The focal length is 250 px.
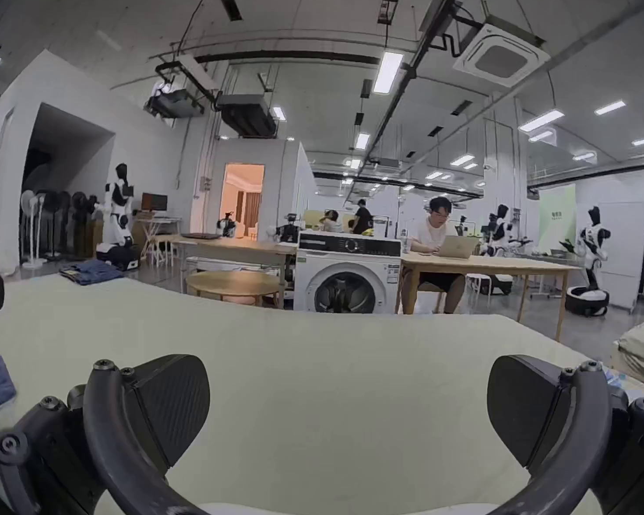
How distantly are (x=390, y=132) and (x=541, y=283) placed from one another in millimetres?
7550

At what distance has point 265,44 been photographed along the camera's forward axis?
154.68 inches

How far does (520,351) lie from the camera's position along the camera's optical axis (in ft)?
1.793

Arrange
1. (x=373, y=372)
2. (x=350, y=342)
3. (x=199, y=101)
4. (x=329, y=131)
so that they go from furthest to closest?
(x=329, y=131)
(x=199, y=101)
(x=350, y=342)
(x=373, y=372)

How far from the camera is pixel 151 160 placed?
456.5 cm

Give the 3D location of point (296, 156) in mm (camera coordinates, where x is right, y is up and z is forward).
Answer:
(-714, 2618, 6123)

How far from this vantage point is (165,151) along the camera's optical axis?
16.245 ft

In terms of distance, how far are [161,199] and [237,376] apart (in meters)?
5.747

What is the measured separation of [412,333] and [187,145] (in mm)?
6600

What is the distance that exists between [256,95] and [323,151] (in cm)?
437.3

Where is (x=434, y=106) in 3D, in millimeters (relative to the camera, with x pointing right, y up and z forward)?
(3576, 4859, 6483)

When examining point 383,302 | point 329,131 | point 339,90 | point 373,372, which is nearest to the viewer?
point 373,372

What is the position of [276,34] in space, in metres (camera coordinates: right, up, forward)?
(-1.019, 4.271, 3.475)

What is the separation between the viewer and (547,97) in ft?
12.288

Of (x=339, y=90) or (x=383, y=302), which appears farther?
(x=339, y=90)

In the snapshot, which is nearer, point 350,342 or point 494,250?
point 350,342

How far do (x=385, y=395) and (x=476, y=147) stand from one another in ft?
28.352

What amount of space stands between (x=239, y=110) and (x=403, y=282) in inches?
203.39

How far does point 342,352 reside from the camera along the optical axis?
0.609 meters

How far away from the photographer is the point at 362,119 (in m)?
8.082

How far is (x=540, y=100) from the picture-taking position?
406.8 cm

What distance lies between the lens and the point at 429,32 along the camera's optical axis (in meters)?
2.125

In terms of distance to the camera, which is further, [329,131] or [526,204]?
[329,131]
